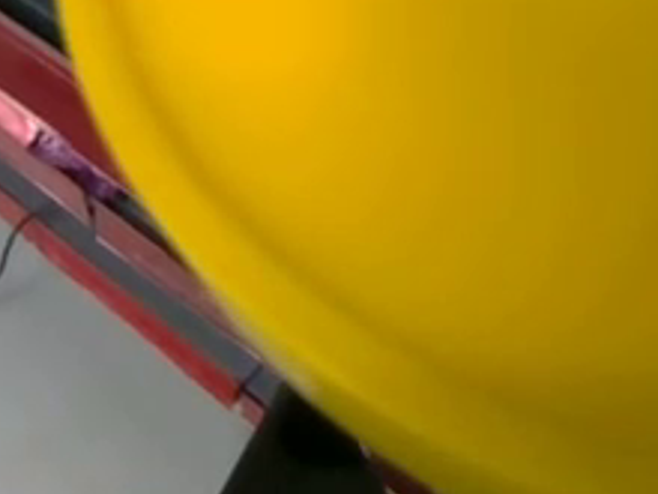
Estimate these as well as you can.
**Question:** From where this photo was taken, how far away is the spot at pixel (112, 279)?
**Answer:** 1.39 m

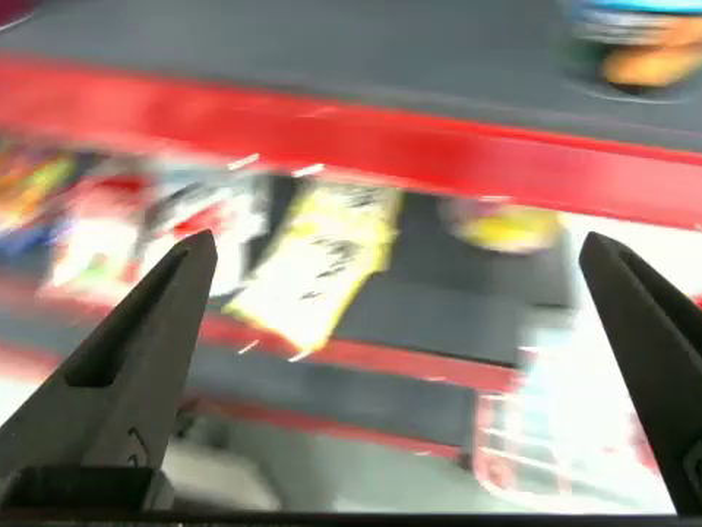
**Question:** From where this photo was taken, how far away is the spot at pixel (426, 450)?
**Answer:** 0.95 m

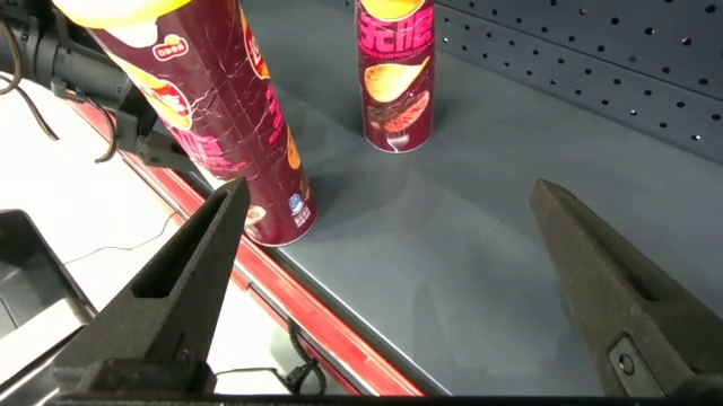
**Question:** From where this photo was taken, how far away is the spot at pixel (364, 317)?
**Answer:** 0.26 m

